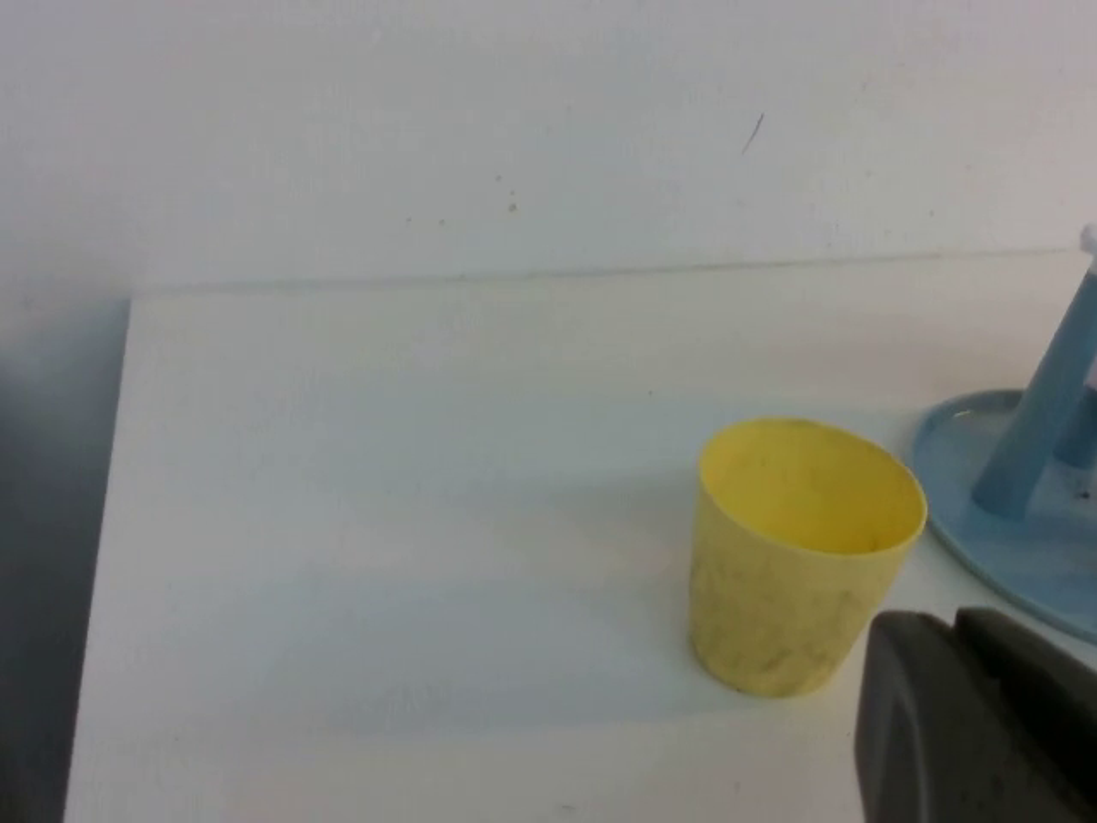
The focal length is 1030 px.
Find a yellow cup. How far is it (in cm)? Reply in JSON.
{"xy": [804, 551], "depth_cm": 33.7}
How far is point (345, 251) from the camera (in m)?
0.633
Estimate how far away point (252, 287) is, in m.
0.634
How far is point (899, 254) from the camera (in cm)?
72.1
